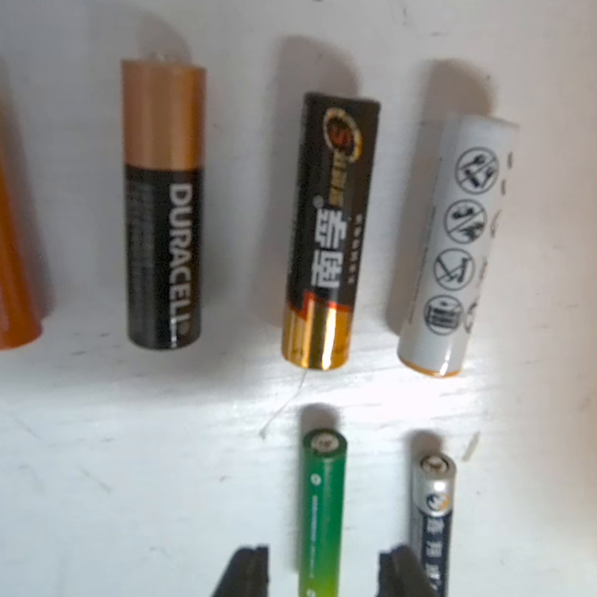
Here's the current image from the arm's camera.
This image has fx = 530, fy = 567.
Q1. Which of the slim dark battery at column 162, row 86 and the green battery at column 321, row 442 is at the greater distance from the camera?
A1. Ranking the slim dark battery at column 162, row 86 and the green battery at column 321, row 442 by depth, the farther comes out as the green battery.

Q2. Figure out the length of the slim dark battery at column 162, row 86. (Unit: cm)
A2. Based on the photo, the length of the slim dark battery at column 162, row 86 is estimated at 4.7 cm.

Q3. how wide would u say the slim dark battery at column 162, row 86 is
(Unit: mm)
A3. Side to side, the width of the slim dark battery at column 162, row 86 is about 13 mm.

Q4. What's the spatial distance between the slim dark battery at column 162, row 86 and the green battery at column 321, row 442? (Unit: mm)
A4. The slim dark battery at column 162, row 86 and the green battery at column 321, row 442 sit about 76 mm from each other.

